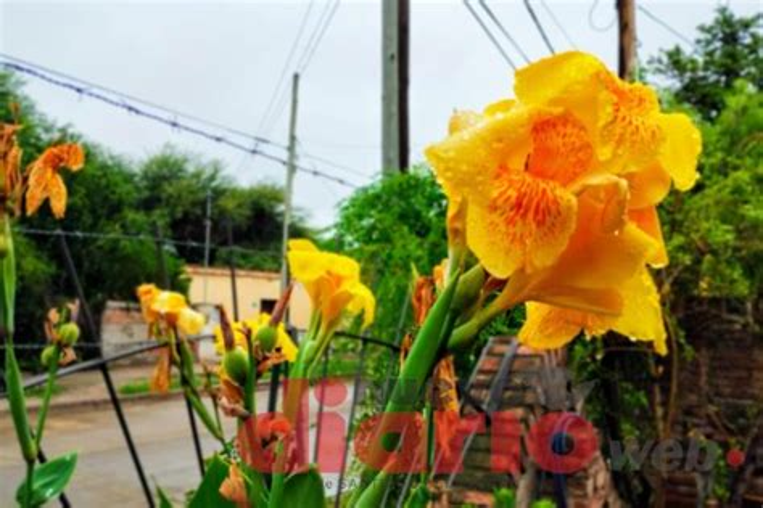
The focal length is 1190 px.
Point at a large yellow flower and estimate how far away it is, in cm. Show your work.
Position in the image: (569, 196)
Opposite edges: (549, 58), (591, 331)
Apparent span = √((591 - 549)² + (331 - 58)²) = 276 px
Physical span ≈ 13.0 cm
Distance from the camera = focal length × physical span / apparent span = 1190 × 13.0 / 276 = 56.1 cm
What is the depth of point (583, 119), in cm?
56.0
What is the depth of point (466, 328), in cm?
55.3
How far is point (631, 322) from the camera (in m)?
0.574
